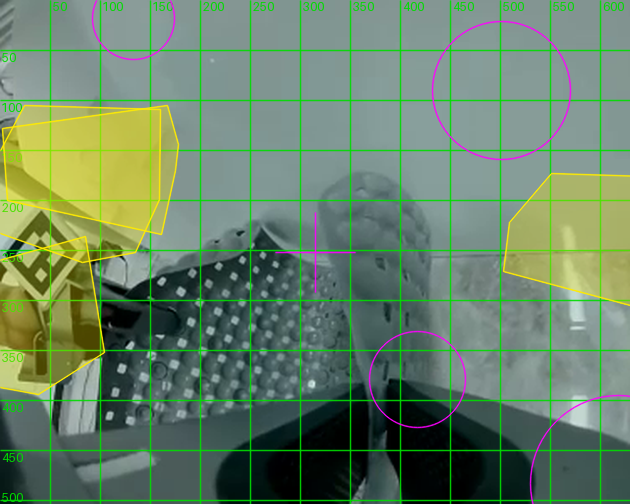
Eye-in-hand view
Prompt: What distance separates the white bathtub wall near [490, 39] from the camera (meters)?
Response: About 0.095 m

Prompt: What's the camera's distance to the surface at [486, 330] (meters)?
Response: About 0.258 m

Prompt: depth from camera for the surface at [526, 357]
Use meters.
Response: About 0.214 m

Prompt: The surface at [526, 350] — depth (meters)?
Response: About 0.216 m

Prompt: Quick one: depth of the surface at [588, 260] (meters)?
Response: About 0.202 m

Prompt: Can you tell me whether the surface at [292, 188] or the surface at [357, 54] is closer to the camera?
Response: The surface at [357, 54]

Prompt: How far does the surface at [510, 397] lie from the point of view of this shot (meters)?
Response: About 0.208 m

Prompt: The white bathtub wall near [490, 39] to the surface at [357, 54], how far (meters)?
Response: About 0.081 m

